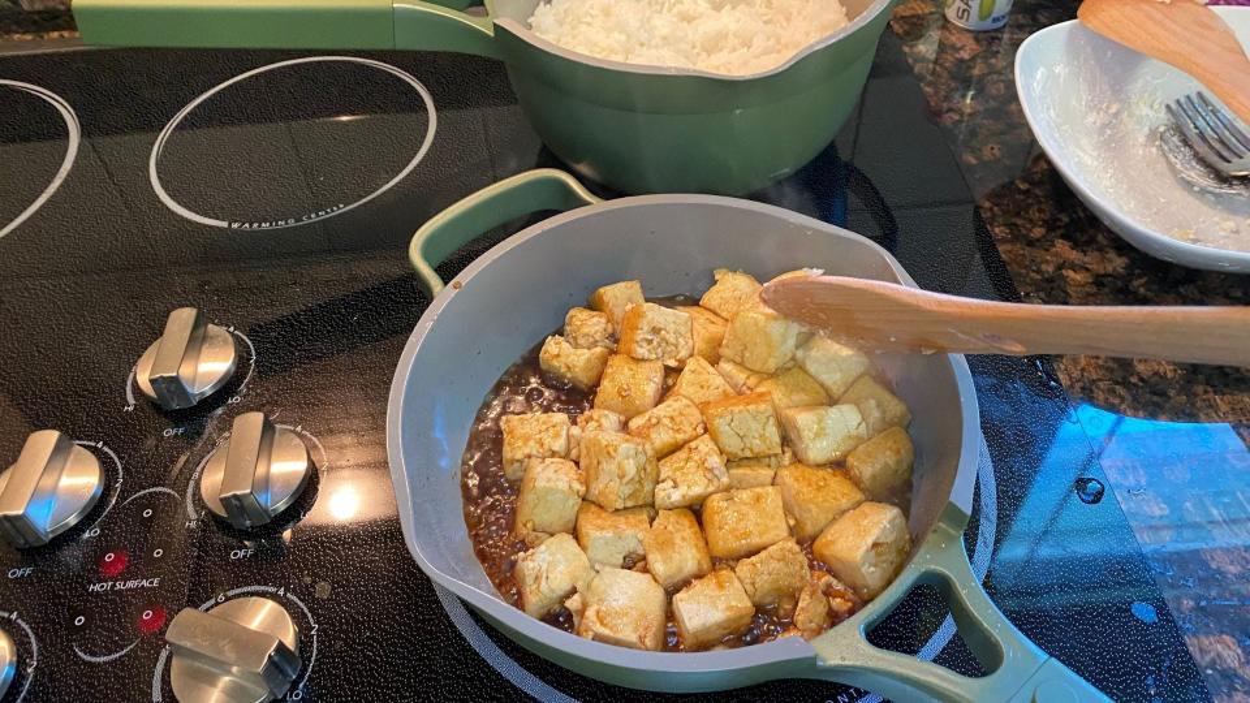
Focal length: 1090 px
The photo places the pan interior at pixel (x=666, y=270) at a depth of 54.9 centimetres.
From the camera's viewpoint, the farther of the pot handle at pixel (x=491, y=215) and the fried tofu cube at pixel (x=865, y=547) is the pot handle.
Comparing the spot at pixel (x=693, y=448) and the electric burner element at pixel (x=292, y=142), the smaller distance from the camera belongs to the spot at pixel (x=693, y=448).
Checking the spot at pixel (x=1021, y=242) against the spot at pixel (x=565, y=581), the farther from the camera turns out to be the spot at pixel (x=1021, y=242).
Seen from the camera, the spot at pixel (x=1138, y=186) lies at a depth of 58.0 centimetres.
